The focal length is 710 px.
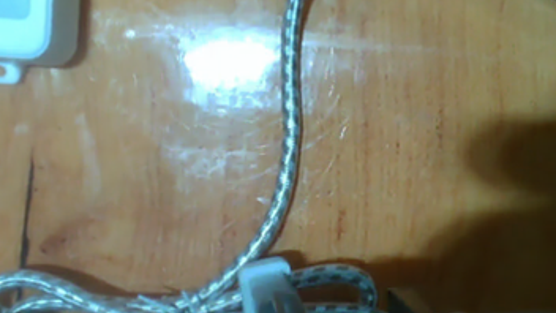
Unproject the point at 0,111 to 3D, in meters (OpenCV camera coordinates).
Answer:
(-0.114, -0.019, 0.288)

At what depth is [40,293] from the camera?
0.934 feet

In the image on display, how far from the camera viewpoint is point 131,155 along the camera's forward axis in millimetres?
285

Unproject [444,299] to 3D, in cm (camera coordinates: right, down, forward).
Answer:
(6.3, 5.4, 27.7)

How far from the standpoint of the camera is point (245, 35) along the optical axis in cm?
27.8

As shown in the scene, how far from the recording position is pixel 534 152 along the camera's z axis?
0.891ft

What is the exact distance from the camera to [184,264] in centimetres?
28.6

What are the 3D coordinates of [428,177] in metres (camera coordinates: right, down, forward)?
(0.057, 0.008, 0.275)

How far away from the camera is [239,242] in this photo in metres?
0.283

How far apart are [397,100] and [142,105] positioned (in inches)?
3.92

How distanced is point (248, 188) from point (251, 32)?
6.1cm

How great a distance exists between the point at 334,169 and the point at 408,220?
34 mm

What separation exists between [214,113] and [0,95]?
0.090 m

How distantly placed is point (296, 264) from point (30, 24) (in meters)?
0.135

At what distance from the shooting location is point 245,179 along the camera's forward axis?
0.923 ft

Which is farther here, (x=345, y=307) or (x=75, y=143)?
(x=75, y=143)

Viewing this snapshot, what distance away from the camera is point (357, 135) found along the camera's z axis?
27.7cm

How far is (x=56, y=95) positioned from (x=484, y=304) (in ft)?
0.610

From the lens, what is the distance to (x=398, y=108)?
0.902 ft
